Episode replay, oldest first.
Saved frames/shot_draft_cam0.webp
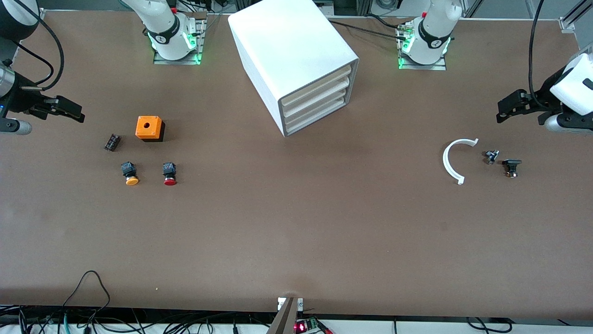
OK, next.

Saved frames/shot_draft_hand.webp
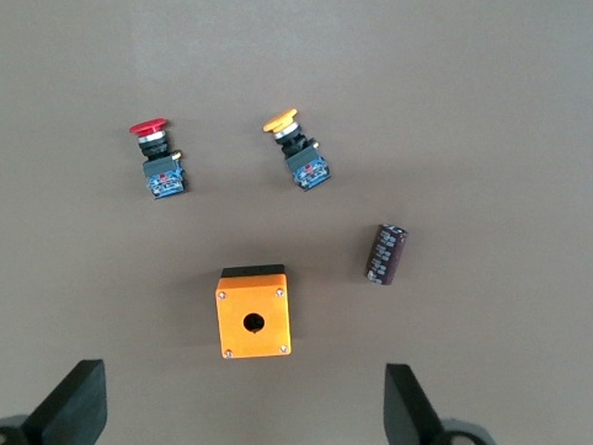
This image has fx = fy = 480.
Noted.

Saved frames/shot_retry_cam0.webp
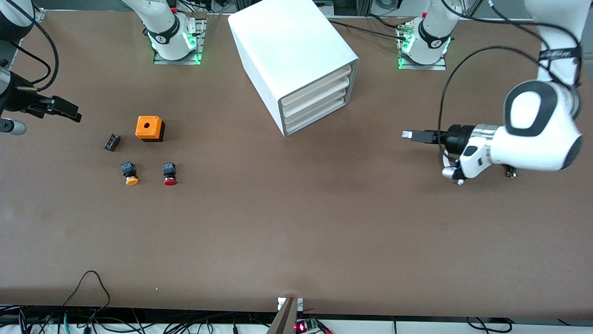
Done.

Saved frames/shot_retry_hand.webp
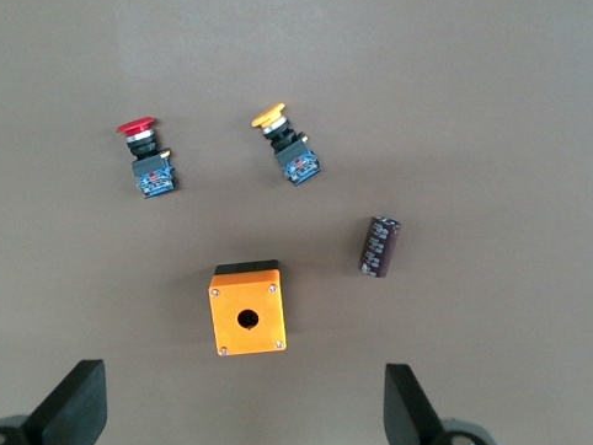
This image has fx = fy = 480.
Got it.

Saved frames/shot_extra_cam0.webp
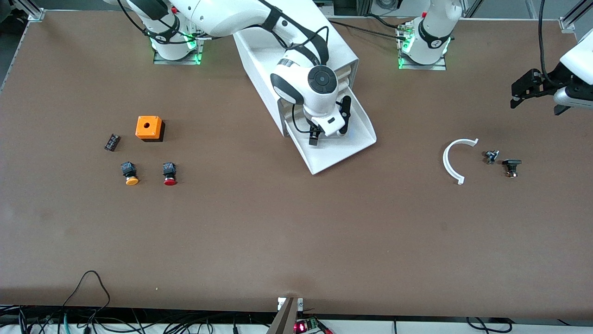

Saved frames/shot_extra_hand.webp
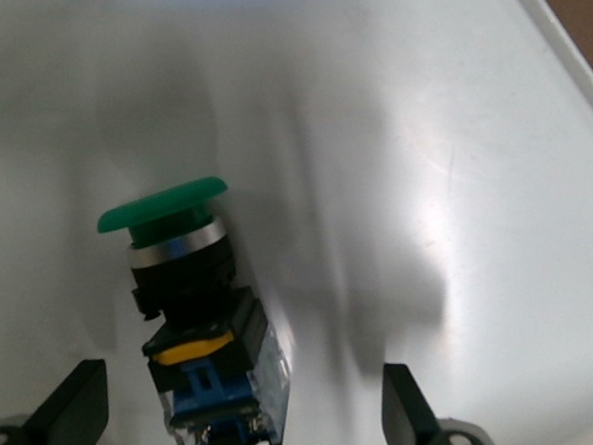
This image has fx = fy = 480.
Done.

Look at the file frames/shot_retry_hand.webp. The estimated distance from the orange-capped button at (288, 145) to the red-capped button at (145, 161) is 15 cm.
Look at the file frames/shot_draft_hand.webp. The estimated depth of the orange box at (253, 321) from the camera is 51 cm.
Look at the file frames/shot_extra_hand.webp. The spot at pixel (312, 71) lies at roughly 15 cm from the camera.
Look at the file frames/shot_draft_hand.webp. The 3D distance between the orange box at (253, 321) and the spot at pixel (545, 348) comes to 36 cm.
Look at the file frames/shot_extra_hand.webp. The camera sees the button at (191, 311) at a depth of 14 cm.
